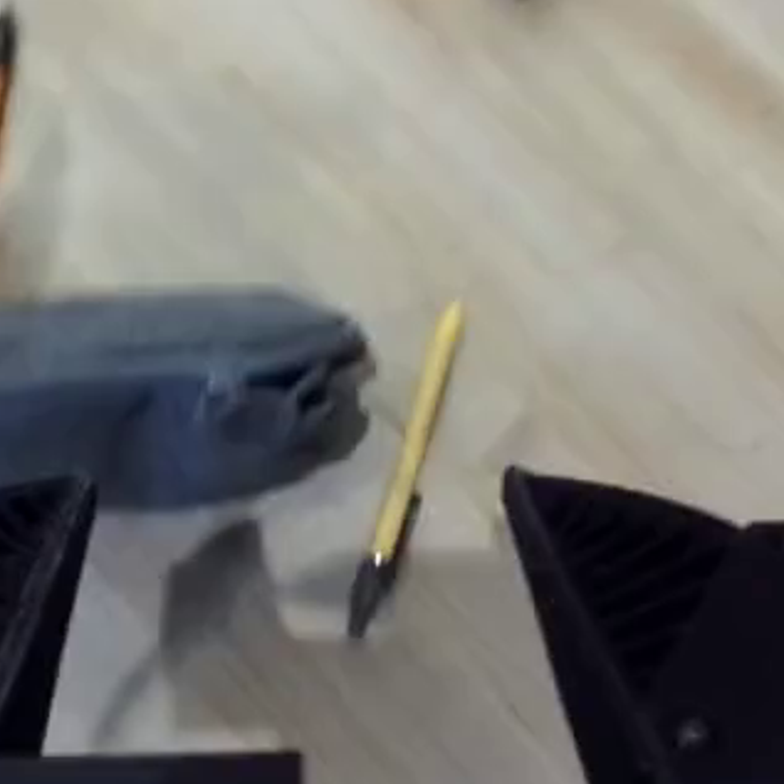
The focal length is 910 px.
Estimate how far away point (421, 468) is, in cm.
37.9
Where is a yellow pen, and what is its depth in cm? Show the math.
Position in the image: (379, 567)
Opposite edges: (356, 638), (462, 305)
Size in the image = sqrt((462 - 356)^2 + (638 - 305)^2) = 349 px
Real size: about 14.5 cm
Depth = focal length * real size / size in the image = 910 * 14.5 / 349 = 37.8 cm
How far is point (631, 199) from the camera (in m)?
0.393
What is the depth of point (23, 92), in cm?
41.7
